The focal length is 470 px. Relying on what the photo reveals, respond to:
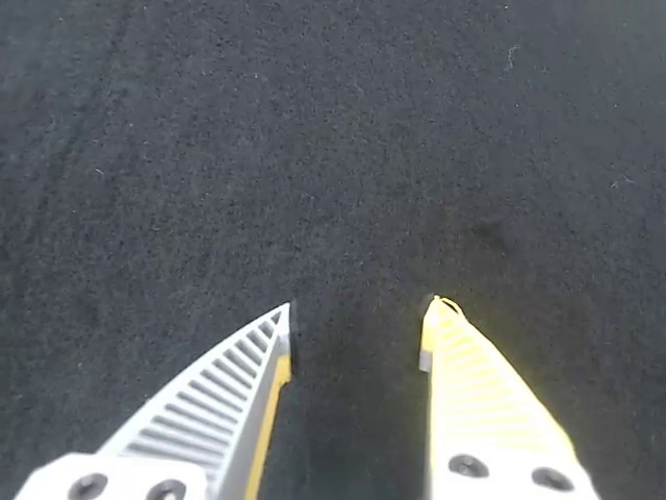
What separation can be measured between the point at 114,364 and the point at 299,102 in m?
0.12

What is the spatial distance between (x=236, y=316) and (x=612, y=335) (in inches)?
5.87

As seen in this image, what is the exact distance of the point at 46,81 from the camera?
0.18m

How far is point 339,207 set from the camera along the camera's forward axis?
0.611 feet

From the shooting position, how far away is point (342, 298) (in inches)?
6.87

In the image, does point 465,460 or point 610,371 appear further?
point 610,371

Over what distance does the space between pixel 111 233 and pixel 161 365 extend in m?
0.05

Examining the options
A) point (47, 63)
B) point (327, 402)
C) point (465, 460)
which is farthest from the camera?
point (47, 63)

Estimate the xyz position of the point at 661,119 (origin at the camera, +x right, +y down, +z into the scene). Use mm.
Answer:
(166, -61, 232)

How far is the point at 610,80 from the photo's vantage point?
23.4cm

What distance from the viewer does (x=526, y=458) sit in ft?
0.26

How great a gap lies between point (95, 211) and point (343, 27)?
0.13 m

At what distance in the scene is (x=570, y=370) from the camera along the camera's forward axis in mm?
183

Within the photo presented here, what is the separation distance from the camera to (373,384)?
0.547 ft

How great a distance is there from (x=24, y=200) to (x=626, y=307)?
23.5 cm

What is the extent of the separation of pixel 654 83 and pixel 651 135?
0.03 m

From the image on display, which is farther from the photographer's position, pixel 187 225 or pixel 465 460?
pixel 187 225

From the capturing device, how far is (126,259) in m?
0.17

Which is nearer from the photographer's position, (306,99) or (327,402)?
(327,402)

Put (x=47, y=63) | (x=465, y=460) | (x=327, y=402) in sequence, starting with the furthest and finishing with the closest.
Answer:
(x=47, y=63) > (x=327, y=402) > (x=465, y=460)

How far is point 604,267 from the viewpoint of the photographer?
20.0 cm

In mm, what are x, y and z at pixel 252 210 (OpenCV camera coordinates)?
(-27, -13, 179)

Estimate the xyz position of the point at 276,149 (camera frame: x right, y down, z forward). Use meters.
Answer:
(-0.019, -0.038, 0.190)
